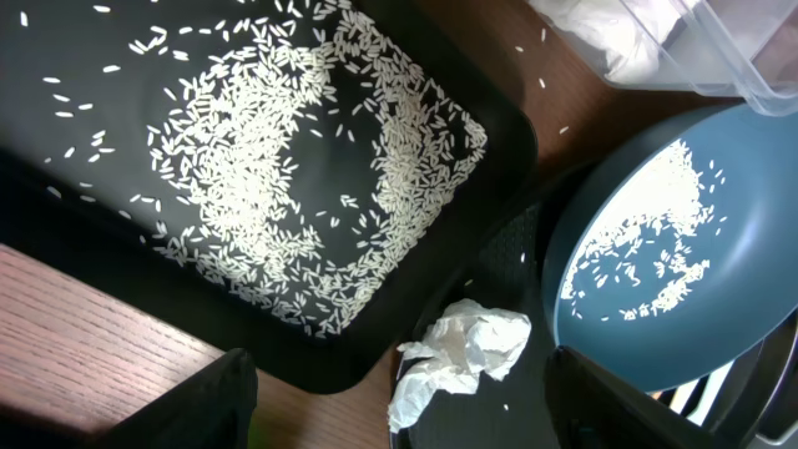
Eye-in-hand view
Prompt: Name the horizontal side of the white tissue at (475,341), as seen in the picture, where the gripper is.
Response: left

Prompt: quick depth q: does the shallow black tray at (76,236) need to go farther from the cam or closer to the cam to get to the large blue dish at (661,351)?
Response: farther

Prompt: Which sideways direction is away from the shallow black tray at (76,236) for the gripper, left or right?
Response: right

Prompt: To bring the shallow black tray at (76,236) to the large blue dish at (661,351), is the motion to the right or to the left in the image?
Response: right

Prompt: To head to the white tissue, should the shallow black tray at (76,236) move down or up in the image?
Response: down

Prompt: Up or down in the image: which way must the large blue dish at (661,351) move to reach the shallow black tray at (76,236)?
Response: up

